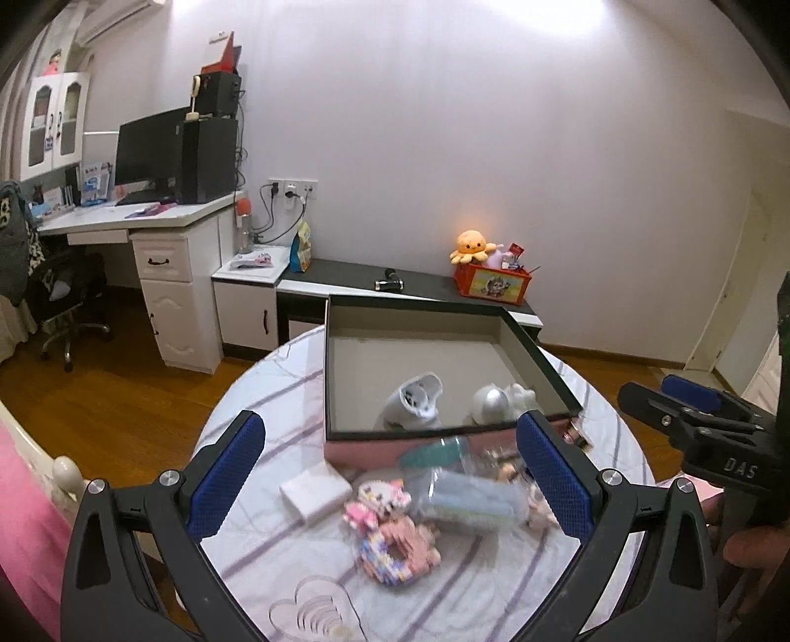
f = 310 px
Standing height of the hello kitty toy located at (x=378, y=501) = 3.0cm.
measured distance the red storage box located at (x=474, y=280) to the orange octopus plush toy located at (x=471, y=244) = 16.2cm.
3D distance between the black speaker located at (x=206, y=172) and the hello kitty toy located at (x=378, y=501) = 129.6cm.
